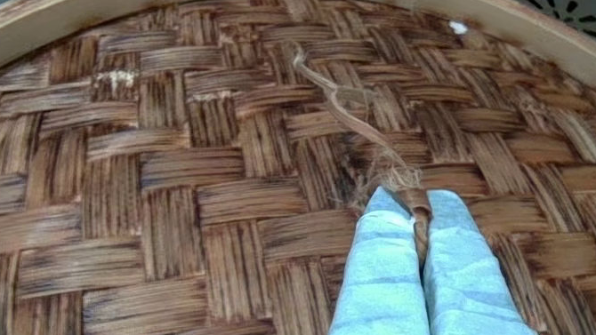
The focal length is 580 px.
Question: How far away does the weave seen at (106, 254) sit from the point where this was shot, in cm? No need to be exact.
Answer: 13 cm

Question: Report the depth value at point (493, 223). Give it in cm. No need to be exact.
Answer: 14 cm

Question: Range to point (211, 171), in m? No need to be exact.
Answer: 0.15 m

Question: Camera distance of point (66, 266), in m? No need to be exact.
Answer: 0.13 m

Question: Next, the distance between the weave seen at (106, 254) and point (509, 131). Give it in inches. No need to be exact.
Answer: 4 in

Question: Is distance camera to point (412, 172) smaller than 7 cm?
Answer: no

